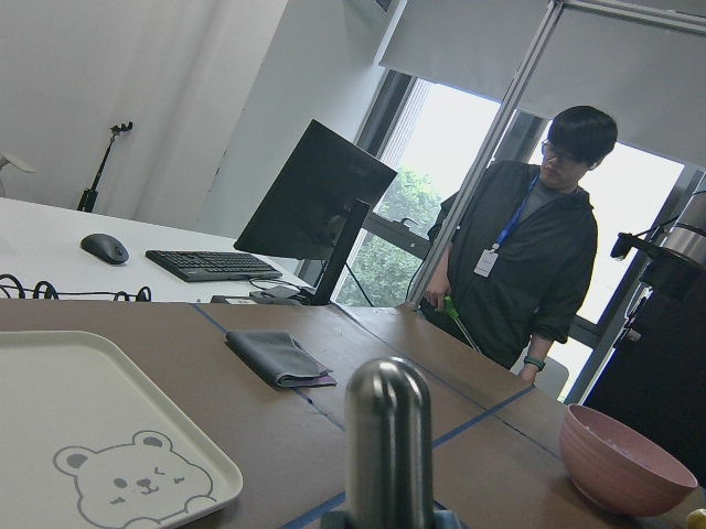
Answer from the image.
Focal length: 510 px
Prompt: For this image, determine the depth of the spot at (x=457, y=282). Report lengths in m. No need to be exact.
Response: 1.60 m.

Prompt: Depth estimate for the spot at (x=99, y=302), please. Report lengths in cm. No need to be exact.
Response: 66 cm.

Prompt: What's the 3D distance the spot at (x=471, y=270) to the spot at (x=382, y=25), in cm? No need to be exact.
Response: 181 cm.

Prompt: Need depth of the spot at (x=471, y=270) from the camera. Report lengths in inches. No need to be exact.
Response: 62 in.

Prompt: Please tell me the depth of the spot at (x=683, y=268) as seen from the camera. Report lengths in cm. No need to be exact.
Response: 80 cm.

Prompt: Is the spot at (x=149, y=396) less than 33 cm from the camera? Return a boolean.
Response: False

